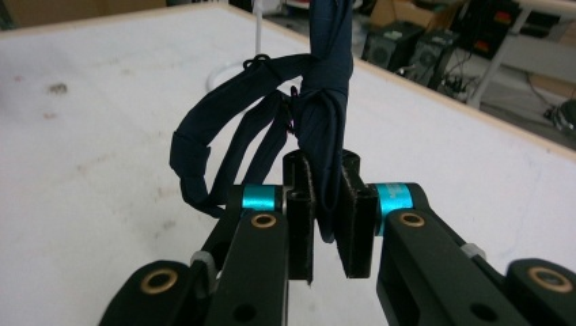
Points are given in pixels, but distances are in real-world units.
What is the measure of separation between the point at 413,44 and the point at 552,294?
1.805m

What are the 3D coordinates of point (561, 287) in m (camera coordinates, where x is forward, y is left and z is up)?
(0.051, -0.048, -0.022)

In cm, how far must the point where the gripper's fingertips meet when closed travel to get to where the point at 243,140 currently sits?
4.0

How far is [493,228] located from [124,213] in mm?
282

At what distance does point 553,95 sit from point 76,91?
2.721 meters

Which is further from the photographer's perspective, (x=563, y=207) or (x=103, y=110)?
(x=103, y=110)

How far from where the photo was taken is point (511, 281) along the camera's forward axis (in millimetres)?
55

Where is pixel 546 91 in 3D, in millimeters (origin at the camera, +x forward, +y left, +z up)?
(2086, -1843, 504)

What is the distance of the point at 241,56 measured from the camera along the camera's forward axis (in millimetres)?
430

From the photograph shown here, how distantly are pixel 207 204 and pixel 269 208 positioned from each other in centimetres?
7.3

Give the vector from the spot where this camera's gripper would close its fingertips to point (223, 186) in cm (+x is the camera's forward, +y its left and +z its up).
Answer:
(3.1, 4.0, -0.5)

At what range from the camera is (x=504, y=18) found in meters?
2.250

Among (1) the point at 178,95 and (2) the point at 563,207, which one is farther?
(1) the point at 178,95

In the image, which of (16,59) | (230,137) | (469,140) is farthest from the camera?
(16,59)

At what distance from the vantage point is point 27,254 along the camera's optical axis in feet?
0.597

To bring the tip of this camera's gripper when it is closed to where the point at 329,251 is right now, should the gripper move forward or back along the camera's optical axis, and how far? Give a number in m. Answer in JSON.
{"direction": "forward", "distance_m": 0.091}

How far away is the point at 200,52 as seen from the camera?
431 millimetres

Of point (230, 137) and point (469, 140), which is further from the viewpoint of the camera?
point (469, 140)

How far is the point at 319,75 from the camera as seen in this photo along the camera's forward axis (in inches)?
3.57

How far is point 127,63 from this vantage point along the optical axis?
1.256ft

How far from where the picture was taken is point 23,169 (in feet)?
0.764

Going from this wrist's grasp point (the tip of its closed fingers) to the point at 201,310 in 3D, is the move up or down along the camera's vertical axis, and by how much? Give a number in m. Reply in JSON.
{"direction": "down", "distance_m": 0.023}

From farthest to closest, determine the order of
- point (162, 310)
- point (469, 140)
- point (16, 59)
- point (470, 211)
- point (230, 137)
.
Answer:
point (16, 59) > point (469, 140) > point (230, 137) > point (470, 211) > point (162, 310)

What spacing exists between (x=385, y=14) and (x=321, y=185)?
285.3 centimetres

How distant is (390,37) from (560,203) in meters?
1.424

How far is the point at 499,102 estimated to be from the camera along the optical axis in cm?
194.1

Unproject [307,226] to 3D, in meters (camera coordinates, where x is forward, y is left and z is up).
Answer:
(0.080, -0.005, -0.017)
